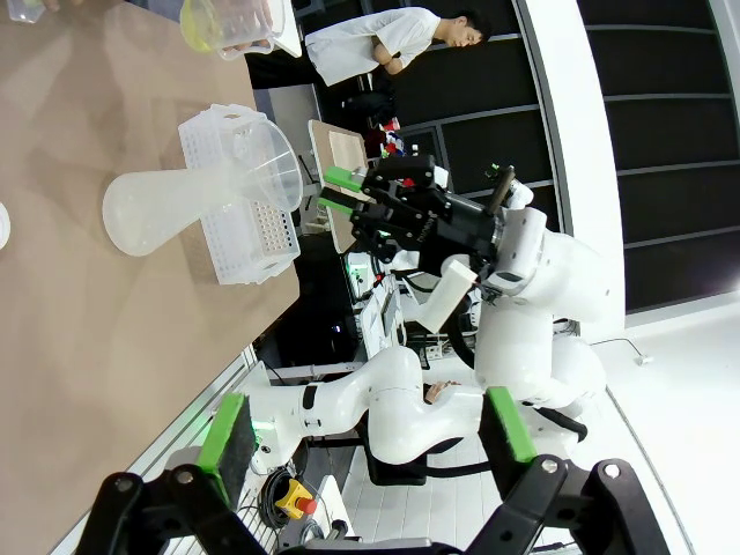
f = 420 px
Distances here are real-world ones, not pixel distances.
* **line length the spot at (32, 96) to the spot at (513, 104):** 4.77 metres
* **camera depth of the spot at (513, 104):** 4.24 metres
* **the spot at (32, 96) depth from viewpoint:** 0.30 metres
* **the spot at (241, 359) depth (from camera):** 0.92 metres
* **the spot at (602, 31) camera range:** 3.55 metres
